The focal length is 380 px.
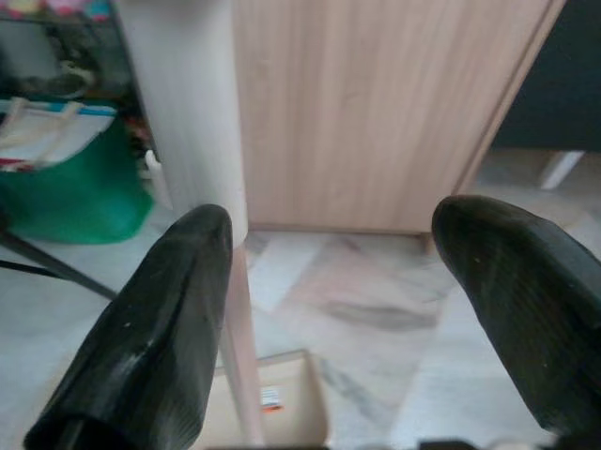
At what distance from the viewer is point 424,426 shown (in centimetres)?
70.0

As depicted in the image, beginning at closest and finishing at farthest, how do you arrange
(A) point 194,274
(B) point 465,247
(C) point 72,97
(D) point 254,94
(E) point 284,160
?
(A) point 194,274
(B) point 465,247
(D) point 254,94
(E) point 284,160
(C) point 72,97

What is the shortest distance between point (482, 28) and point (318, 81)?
0.24 m

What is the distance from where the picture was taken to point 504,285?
7.5 centimetres

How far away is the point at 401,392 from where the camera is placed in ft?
2.42

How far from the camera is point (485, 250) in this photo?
0.08 m

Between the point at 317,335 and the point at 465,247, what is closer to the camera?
the point at 465,247

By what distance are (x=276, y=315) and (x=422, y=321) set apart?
0.32m

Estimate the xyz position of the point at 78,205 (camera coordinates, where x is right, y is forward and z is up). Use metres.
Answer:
(-0.487, 0.821, 0.035)

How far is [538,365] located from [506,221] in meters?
0.03

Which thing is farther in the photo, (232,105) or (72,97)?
(72,97)

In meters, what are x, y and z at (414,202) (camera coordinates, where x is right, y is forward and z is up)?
(0.235, 0.797, 0.042)

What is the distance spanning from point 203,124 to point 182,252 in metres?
0.04

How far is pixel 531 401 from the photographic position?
0.235 feet

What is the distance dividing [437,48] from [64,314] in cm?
88.5

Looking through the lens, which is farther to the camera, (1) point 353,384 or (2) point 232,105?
(1) point 353,384

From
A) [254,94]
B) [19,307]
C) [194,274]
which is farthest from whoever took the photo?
[19,307]

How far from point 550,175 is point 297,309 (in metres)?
0.79

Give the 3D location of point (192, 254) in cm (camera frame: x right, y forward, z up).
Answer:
(-2.0, 7.1, -0.6)

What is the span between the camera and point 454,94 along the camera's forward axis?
0.60 meters

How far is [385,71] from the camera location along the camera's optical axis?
0.58 meters

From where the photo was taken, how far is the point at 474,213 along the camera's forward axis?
8.6 cm

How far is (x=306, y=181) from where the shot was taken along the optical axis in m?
0.77
